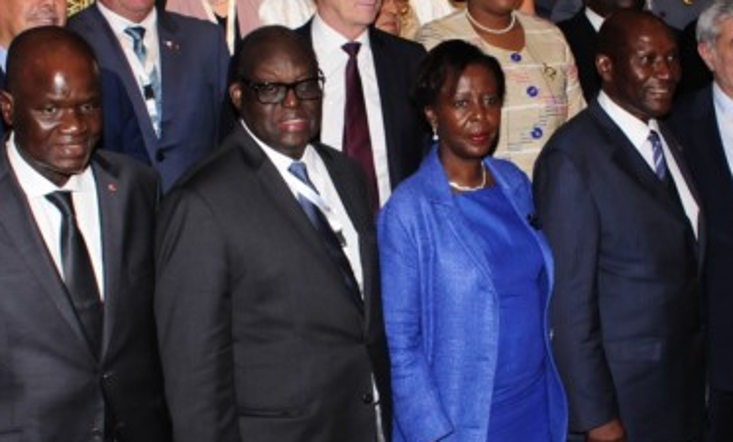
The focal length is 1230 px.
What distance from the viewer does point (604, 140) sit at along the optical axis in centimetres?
328

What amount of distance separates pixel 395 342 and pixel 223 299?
50 centimetres

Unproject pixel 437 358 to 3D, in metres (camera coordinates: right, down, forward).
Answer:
(0.18, 0.35, 3.12)

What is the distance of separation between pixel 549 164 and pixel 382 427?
0.83m

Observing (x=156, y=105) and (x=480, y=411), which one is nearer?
(x=480, y=411)

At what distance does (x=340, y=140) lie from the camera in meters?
3.73

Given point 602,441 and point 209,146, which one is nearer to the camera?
point 602,441

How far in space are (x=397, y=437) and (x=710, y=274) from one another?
1005mm

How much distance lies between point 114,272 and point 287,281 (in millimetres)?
388

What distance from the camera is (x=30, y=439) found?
2.61 m

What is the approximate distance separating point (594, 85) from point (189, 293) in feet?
7.36

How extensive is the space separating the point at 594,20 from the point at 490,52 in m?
0.79

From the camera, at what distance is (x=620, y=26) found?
333 cm

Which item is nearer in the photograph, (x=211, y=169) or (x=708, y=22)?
(x=211, y=169)

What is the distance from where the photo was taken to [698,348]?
3.35 meters

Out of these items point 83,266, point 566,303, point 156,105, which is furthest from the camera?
point 156,105

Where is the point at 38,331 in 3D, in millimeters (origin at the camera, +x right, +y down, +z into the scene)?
(-685, 229, 2615)

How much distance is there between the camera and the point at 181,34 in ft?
12.7

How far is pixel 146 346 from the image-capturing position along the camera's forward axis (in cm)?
279

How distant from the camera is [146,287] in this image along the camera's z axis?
9.17 feet

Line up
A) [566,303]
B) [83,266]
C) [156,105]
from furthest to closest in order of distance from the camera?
[156,105] → [566,303] → [83,266]

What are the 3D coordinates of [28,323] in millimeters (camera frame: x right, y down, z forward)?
(-704, 212, 2608)

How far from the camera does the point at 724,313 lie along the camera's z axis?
3426 millimetres
